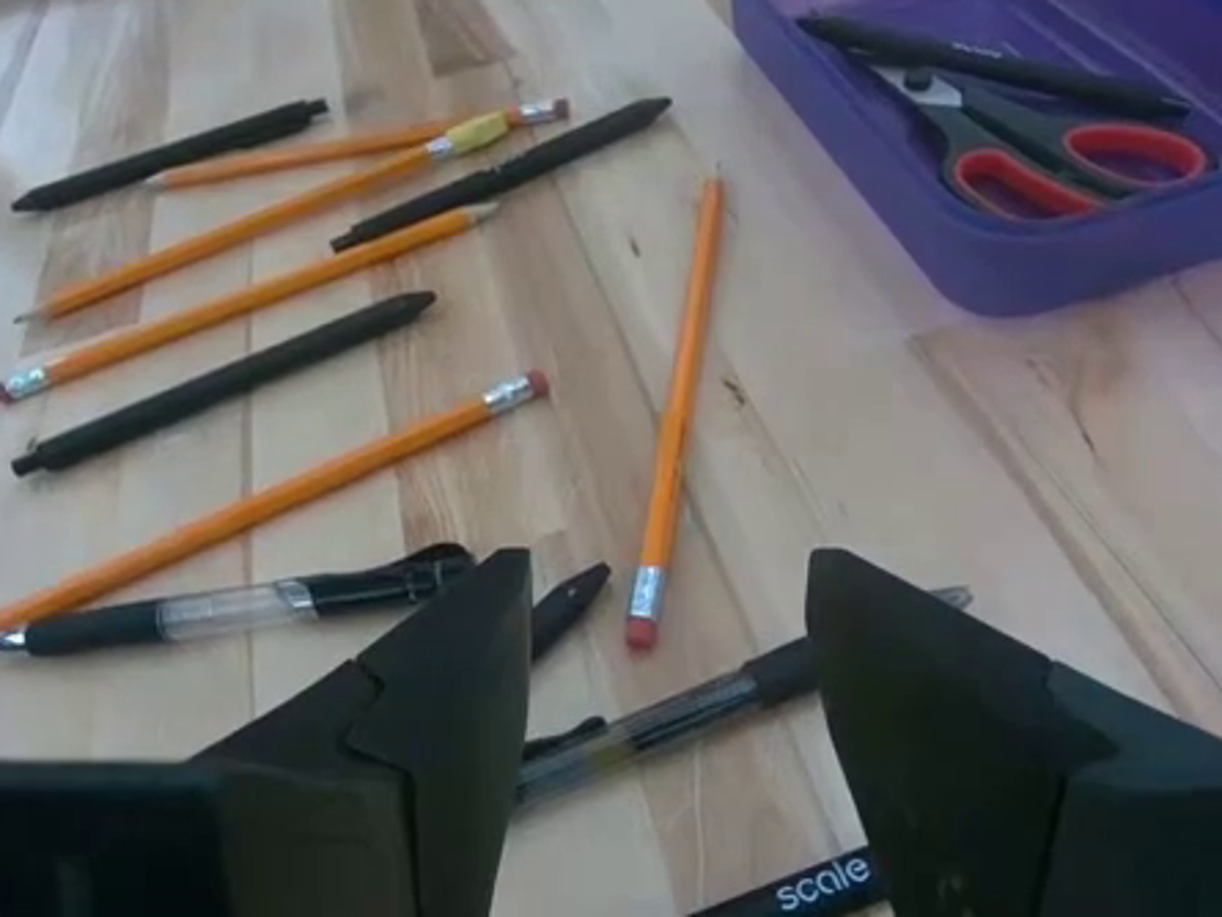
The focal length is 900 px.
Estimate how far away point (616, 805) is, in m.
0.19
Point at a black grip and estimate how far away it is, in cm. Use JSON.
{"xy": [111, 627], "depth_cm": 23.1}
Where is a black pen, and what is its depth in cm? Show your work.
Pixel: (350, 330)
Edges: (16, 470), (435, 297)
Apparent size = √((435 − 16)² + (470 − 297)²) = 453 px
True size ≈ 14.2 cm
Distance from the camera = focal length × true size / apparent size = 900 × 14.2 / 453 = 28.2 cm
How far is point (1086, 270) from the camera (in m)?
0.24
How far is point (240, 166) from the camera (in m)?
0.38
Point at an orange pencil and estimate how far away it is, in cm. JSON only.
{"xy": [394, 448], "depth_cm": 26.1}
